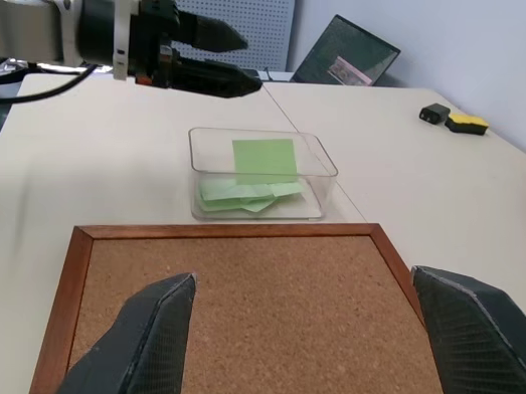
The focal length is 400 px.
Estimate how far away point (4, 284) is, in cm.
30.2
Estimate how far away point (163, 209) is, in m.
0.40
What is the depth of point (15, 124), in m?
0.48
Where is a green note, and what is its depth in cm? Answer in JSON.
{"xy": [257, 156], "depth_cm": 43.1}
